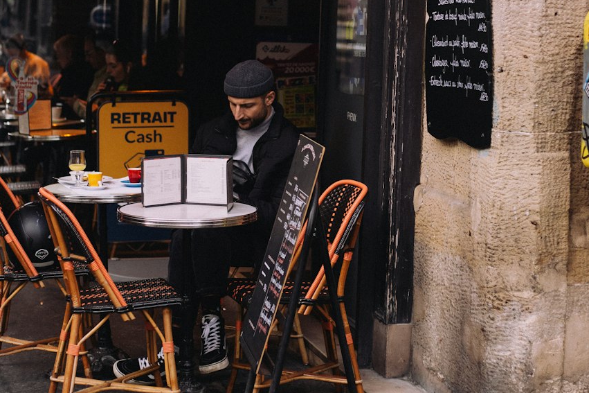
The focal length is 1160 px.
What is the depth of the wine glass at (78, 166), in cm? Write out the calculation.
Opposite edges: (77, 149), (77, 183)
Real size ≈ 18.4 cm
Apparent size = 183 - 149 = 34 px
Distance from the camera = focal length * real size / apparent size = 1160 * 18.4 / 34 = 627.8 cm
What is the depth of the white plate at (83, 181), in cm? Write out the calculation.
Opposite edges: (57, 180), (118, 182)
Real size ≈ 31.6 cm
Apparent size = sqrt((118 - 57)^2 + (182 - 180)^2) = 61 px
Distance from the camera = focal length * real size / apparent size = 1160 * 31.6 / 61 = 600.9 cm
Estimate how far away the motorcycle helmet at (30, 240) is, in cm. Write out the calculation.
Opposite edges: (38, 201), (38, 270)
Real size ≈ 37.4 cm
Apparent size = 270 - 201 = 69 px
Distance from the camera = focal length * real size / apparent size = 1160 * 37.4 / 69 = 628.8 cm
